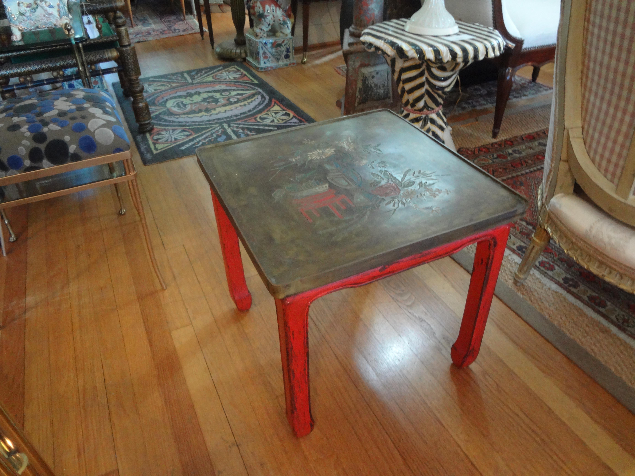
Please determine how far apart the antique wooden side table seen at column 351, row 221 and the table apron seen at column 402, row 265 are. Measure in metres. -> As the crow flies, the antique wooden side table seen at column 351, row 221 to the table apron seen at column 402, row 265 is 0.13m.
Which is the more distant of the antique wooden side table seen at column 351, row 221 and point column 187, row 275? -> Of the antique wooden side table seen at column 351, row 221 and point column 187, row 275, the one farther from the camera is point column 187, row 275.
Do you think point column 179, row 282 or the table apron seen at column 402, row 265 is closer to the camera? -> Depth-wise, of point column 179, row 282 and the table apron seen at column 402, row 265, the nearer is the table apron seen at column 402, row 265.
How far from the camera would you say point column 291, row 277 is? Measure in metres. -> From where the picture was taken, point column 291, row 277 is about 1.00m away.
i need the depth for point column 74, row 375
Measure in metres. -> Point column 74, row 375 lies at roughly 1.39m from the camera.
